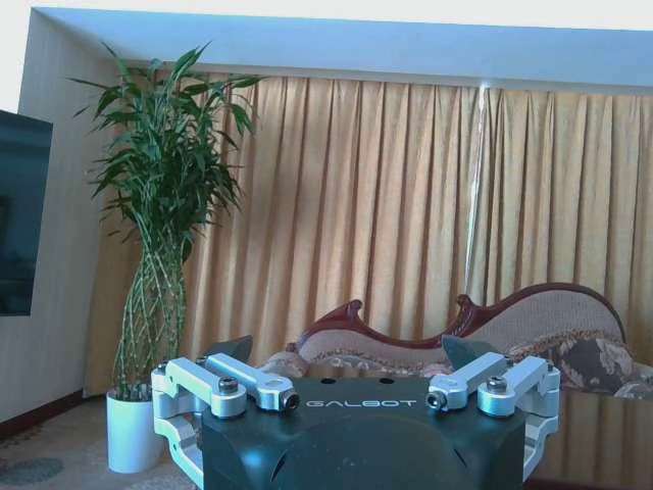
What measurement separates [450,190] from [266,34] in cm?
145.9

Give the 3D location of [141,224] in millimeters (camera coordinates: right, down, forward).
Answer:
(-947, -135, 2030)

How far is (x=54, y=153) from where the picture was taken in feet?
7.58

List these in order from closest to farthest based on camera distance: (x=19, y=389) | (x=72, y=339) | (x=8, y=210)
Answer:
(x=8, y=210), (x=19, y=389), (x=72, y=339)

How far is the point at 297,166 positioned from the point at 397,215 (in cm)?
75.4

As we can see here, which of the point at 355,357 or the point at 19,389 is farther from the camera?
the point at 19,389

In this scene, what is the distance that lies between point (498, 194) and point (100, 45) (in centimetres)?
267.3

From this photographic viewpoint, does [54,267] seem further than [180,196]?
Yes

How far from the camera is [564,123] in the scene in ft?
8.79

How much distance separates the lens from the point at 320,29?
2.06 m

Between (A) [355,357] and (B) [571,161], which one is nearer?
(A) [355,357]

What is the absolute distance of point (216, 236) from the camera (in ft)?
9.00

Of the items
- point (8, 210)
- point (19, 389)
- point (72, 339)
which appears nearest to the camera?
point (8, 210)

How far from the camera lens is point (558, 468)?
0.52 metres

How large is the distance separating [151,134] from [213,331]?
1.36 metres

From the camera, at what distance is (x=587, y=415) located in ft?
2.40

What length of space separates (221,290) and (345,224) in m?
0.94

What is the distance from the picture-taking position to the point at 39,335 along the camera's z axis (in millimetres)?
2317

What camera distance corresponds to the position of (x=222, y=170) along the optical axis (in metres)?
2.17

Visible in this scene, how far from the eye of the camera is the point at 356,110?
2.74 m

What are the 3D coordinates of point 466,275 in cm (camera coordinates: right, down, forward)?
(90.2, 15.9, 260.8)

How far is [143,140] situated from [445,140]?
6.075 ft

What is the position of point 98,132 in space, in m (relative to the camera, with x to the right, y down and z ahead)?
(-1.516, -0.783, 2.632)
